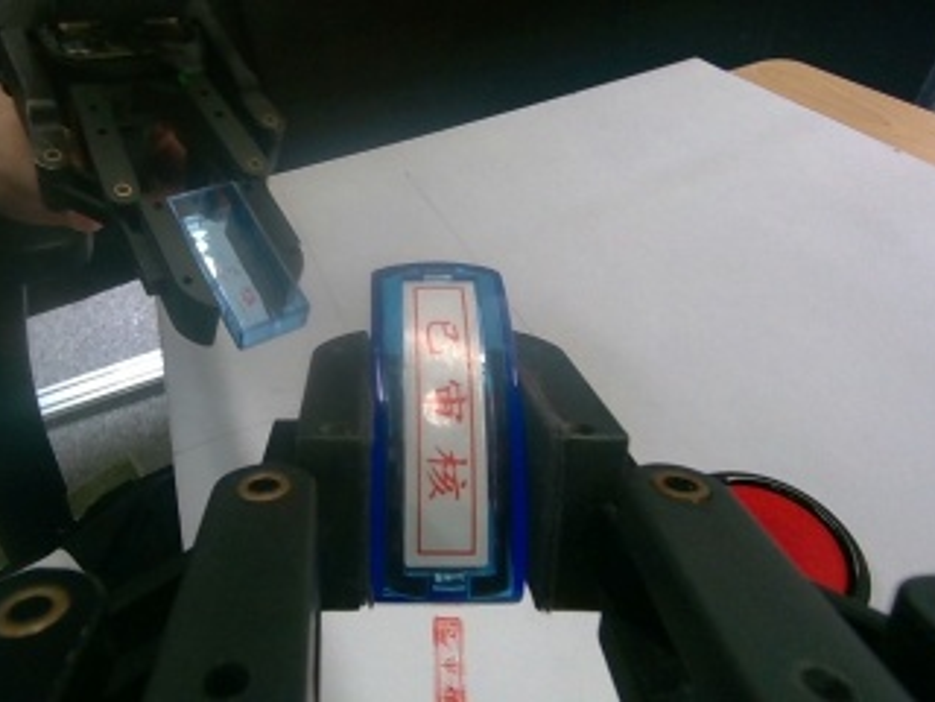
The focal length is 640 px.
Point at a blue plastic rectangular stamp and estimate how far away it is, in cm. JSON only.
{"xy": [261, 302], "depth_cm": 17.9}
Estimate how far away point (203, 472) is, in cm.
30.9
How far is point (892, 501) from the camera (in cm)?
25.2
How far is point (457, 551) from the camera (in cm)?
8.2
